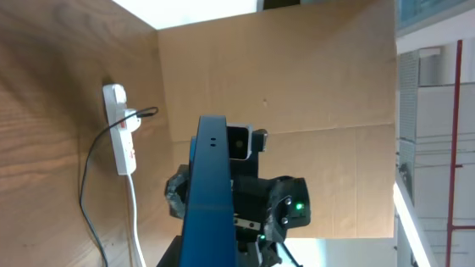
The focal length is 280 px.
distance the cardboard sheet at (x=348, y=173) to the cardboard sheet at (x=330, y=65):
36.8cm
